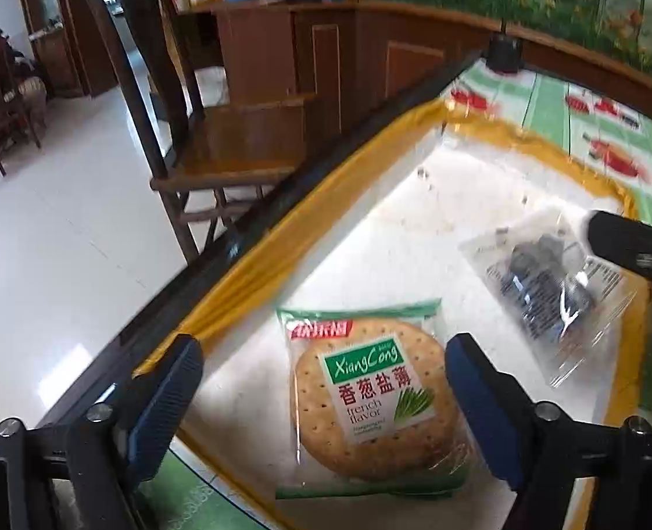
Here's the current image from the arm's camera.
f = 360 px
the camera and the cracker packet at pixel (x=372, y=397) less than 28 centimeters apart?
Answer: Yes.
So how far away from us is the surface at (x=623, y=153) in this picture?
Answer: 31.2 centimeters.
closer to camera: the tray at pixel (x=247, y=277) or the surface at (x=171, y=262)?
Answer: The tray at pixel (x=247, y=277).
the depth at the surface at (x=192, y=267)?
Answer: 21.4 centimeters.
depth of the surface at (x=361, y=49)
Answer: 121.9 centimeters.
Estimate how far from the lens the surface at (x=550, y=186) is.
Answer: 24.6 centimeters.
